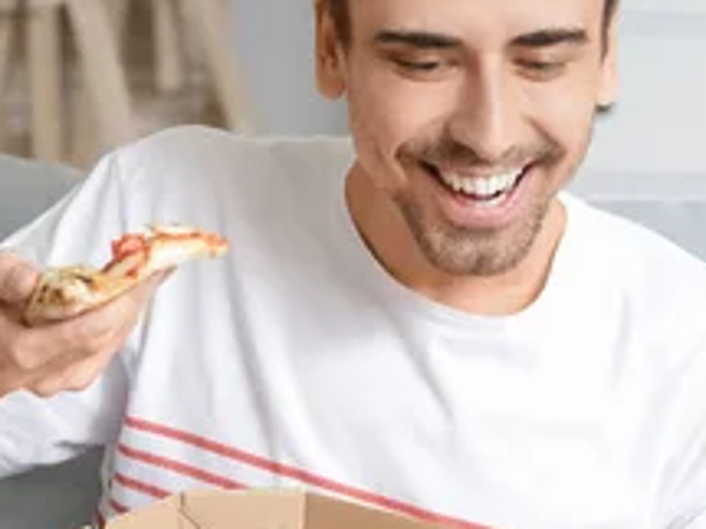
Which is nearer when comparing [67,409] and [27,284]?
[27,284]

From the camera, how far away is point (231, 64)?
13.6 ft

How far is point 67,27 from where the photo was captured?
4.37 metres

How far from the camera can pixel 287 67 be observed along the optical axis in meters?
4.51

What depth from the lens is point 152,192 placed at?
1708 mm

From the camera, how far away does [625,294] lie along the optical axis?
64.3 inches

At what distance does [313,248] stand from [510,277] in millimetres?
135

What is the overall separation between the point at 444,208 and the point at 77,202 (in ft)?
0.96

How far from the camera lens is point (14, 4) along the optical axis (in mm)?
3684

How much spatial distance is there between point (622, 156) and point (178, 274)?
88.8 inches

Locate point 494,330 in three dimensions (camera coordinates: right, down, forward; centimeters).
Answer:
(9, 4, 160)

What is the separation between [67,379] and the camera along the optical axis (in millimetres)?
1451

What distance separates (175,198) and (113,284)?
359mm

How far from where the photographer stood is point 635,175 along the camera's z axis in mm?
3867

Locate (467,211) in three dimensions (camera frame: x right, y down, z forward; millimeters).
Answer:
(70, -32, 1541)

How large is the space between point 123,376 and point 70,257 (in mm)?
87

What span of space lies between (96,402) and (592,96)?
396 mm

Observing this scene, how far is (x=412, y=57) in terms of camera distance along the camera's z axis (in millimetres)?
1536

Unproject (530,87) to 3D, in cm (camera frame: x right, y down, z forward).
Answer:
(11, -11, 154)
